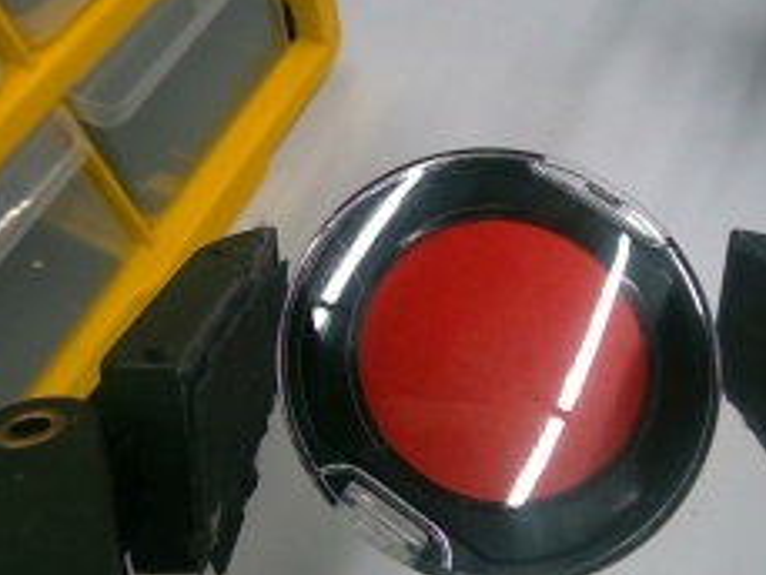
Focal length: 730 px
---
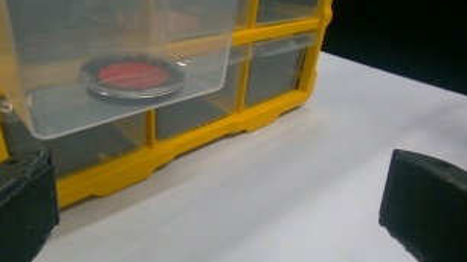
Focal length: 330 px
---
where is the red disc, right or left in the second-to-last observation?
Right.
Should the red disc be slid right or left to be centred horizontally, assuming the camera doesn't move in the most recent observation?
Right.
